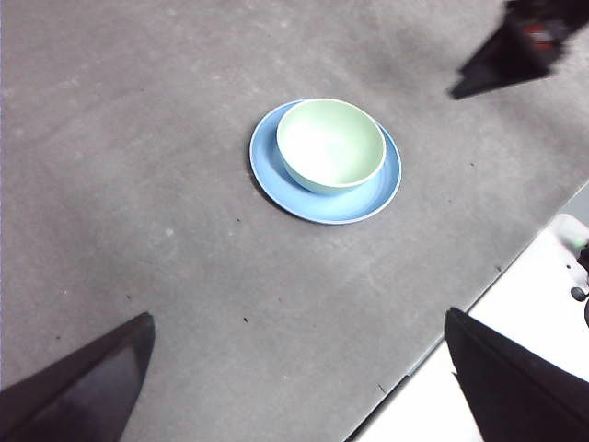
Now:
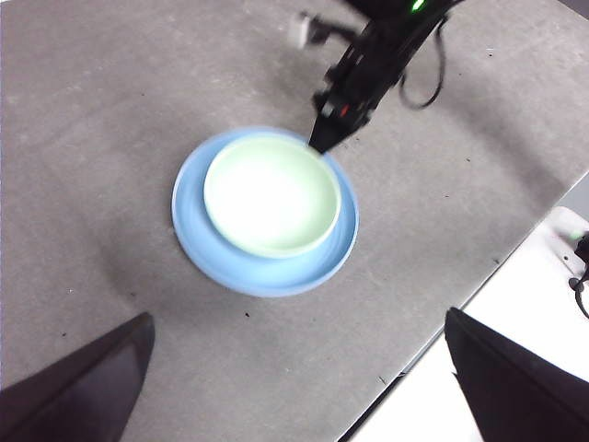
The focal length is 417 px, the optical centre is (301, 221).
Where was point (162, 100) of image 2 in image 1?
[161, 97]
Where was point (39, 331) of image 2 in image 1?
[32, 333]
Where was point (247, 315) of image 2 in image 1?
[245, 320]
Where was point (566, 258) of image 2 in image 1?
[568, 266]
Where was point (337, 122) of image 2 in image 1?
moved
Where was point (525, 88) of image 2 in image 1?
[530, 92]
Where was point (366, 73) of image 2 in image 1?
moved
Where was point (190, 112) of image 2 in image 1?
[190, 110]
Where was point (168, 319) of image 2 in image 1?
[165, 323]
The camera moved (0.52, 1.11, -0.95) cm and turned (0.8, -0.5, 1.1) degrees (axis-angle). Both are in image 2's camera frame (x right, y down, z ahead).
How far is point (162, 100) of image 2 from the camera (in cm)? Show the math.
Same point in image 1: (161, 97)
Lens distortion: small
Corrected for the turn = (161, 97) rotated by (-0.8, 0.5, -1.1) degrees = (163, 106)
Parallax in y = 106 - 100 = 6 px, too small to triangulate
Estimated depth ≈ 59.4 cm
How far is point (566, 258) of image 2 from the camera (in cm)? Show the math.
Same point in image 1: (568, 266)
Lens distortion: small
Corrected for the turn = (568, 266) rotated by (-0.8, 0.5, -1.1) degrees = (574, 267)
Parallax in y = 267 - 258 = 9 px, too small to triangulate
Estimated depth ≈ 54.4 cm
